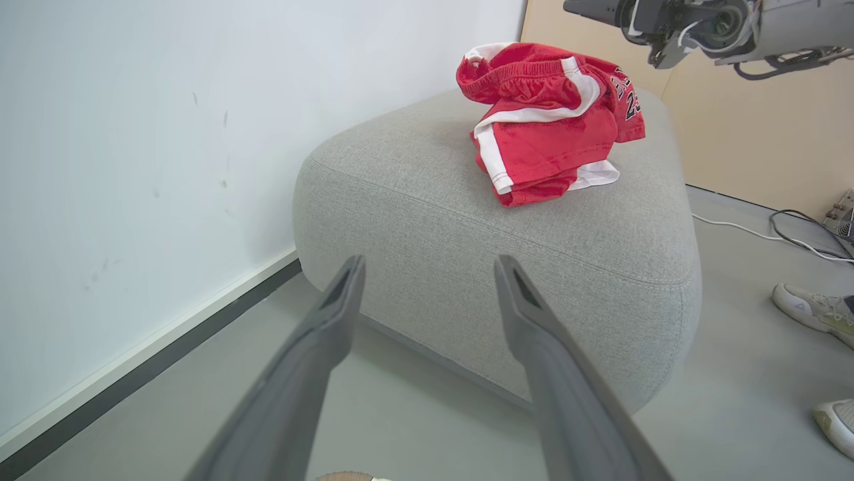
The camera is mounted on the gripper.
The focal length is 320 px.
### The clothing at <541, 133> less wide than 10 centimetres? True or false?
false

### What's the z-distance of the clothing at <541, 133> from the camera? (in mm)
350 millimetres

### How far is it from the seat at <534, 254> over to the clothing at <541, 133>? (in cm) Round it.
13 centimetres

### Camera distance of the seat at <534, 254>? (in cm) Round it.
35 centimetres

